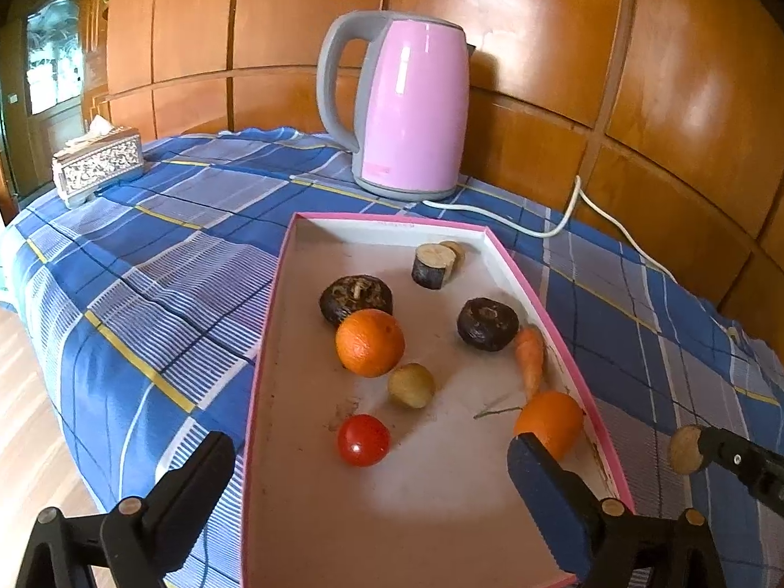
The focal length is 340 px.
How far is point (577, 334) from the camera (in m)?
0.26
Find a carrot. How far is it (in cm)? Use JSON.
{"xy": [530, 342], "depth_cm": 21.0}
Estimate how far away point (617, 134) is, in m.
0.34
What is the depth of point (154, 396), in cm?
17.4
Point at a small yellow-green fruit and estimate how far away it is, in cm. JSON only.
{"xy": [411, 383], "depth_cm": 17.3}
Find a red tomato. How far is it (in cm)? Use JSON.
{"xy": [362, 439], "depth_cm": 14.9}
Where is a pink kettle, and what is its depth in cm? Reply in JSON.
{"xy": [405, 144], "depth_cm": 34.5}
